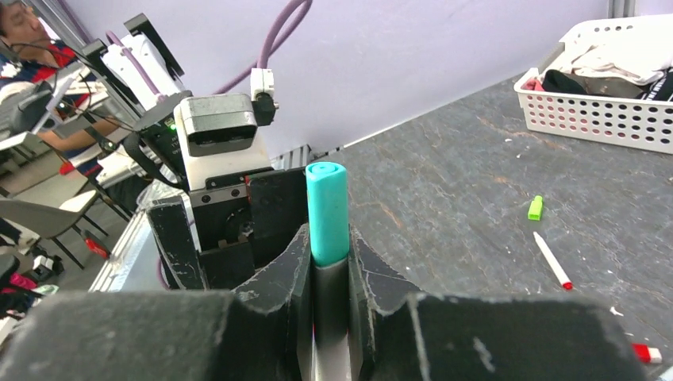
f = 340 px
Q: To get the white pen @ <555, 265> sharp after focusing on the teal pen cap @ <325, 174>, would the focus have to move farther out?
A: Yes.
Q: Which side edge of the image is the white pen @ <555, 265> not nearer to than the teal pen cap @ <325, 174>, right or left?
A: Left.
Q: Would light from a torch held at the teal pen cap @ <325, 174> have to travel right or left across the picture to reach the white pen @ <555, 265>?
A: Right.
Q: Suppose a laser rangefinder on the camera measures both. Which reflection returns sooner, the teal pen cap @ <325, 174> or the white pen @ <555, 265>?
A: The teal pen cap.
